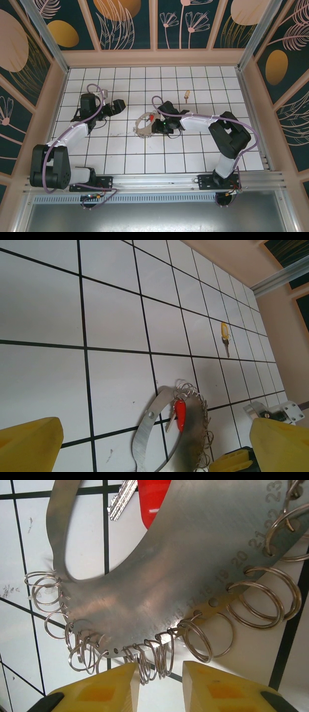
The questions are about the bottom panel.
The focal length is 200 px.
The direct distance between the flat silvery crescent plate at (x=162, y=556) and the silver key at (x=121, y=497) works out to 4.1 centimetres.
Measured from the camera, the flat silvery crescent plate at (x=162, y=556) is 9.3 centimetres away.
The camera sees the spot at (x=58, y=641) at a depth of 17.5 centimetres.
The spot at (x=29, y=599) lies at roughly 18.5 centimetres from the camera.
